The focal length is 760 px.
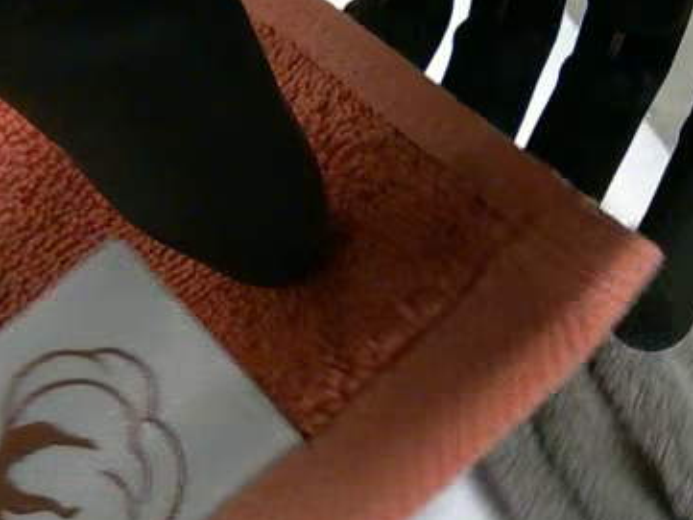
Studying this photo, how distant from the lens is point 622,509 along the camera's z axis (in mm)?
228

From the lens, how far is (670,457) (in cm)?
21.6

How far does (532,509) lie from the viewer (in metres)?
0.238

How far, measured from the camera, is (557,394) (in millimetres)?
235

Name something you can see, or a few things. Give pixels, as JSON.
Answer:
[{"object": "white label", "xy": [25, 486]}, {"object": "towel", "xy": [446, 371]}]

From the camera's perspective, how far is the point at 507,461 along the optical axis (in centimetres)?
24.0

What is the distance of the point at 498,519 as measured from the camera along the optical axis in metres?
0.253

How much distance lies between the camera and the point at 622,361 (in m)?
0.225
